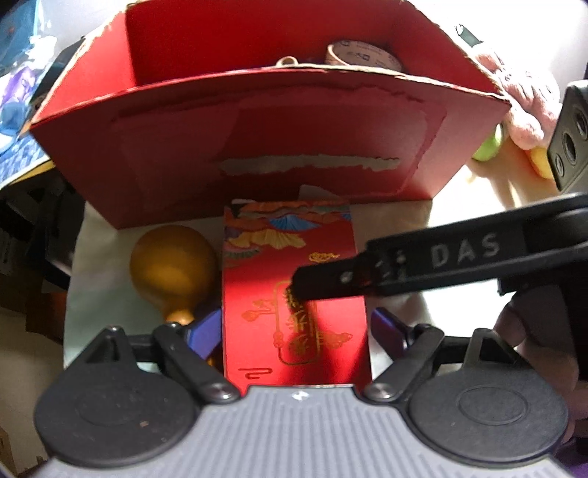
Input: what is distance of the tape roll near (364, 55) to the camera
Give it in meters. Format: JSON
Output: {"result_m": 0.258}
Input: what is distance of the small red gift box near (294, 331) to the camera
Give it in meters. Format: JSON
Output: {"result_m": 0.130}
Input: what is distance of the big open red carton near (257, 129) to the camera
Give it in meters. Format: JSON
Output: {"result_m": 0.130}
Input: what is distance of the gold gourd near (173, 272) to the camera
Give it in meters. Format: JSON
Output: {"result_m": 0.137}
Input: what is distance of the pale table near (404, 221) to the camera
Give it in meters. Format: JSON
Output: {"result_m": 0.222}
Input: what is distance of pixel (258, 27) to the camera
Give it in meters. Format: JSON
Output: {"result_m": 0.213}
